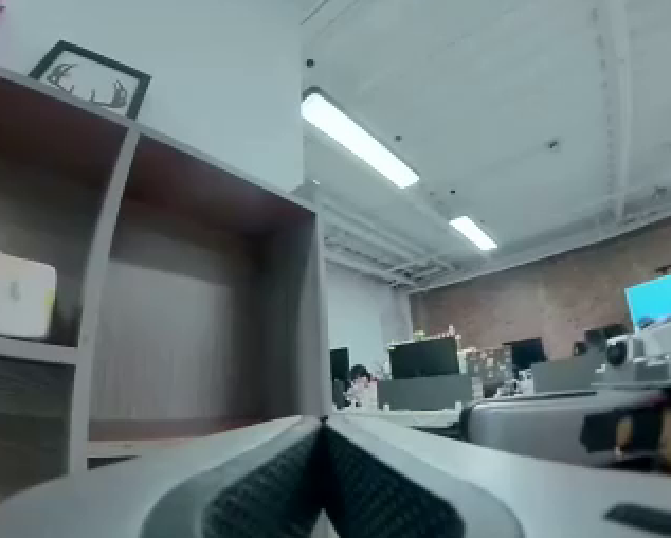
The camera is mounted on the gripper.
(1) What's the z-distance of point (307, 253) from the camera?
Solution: 43.0 centimetres
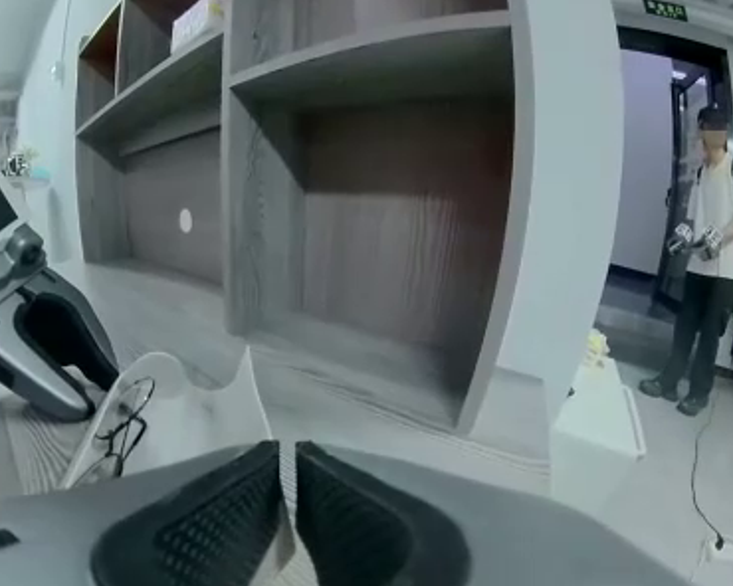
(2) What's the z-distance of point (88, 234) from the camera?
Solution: 55.0 centimetres
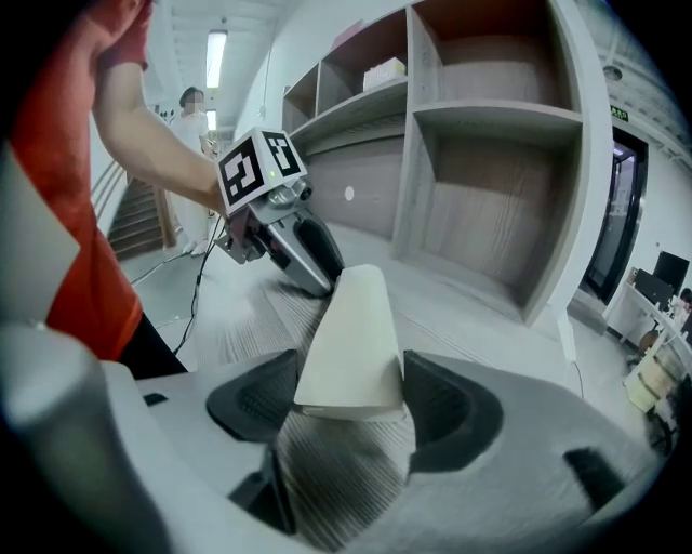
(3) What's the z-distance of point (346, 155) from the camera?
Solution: 49.7 centimetres
